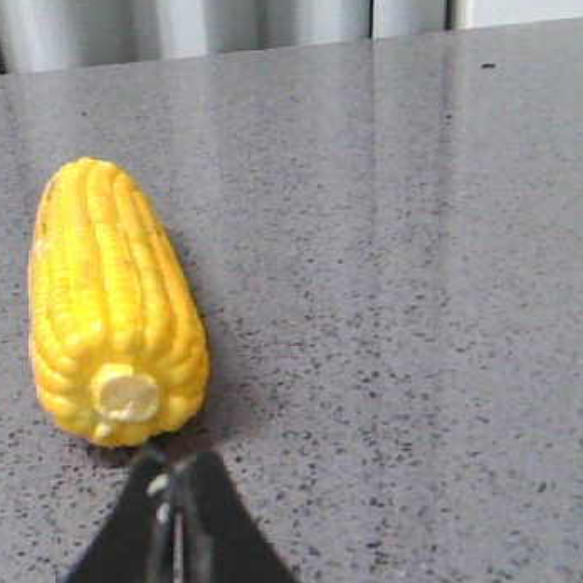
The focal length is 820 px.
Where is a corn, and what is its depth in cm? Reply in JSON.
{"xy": [120, 341], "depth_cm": 21.4}
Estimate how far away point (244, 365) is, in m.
0.272
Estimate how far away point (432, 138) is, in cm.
43.6
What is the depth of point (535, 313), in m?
0.280
